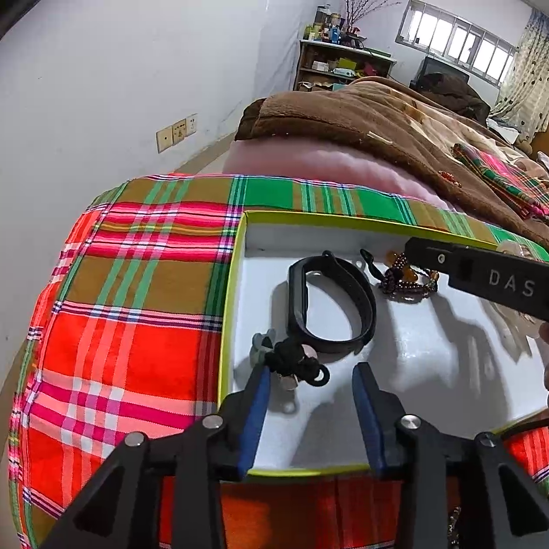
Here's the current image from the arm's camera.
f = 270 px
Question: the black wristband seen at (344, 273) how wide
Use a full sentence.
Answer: Width-wise, the black wristband seen at (344, 273) comes in at 0.053 meters.

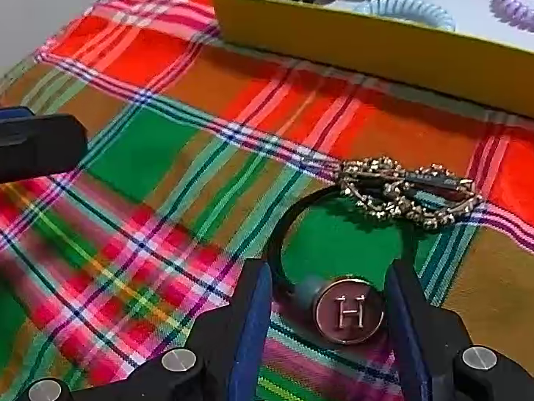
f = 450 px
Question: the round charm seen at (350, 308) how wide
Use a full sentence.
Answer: Width-wise, the round charm seen at (350, 308) comes in at 0.020 meters.

